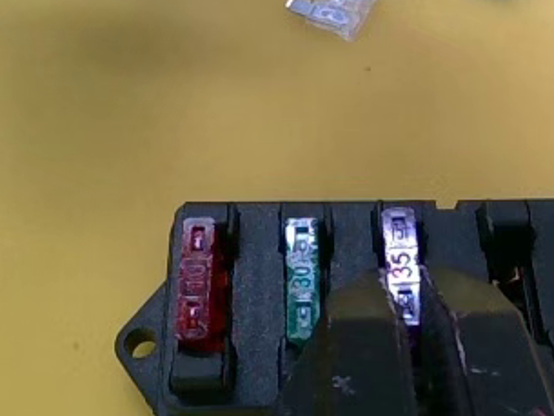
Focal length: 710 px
From pixel (129, 311) to the green fuse at pixel (300, 278) it is 1.5 inches.
The estimated depth of the purple fuse at pixel (400, 246) from the camera is 4.4 inches.
From the lens, pixel (198, 137) is about 6.1 inches away.
Between pixel (355, 326) and the green fuse at pixel (300, 278), the one that lies farther from the camera is the green fuse at pixel (300, 278).
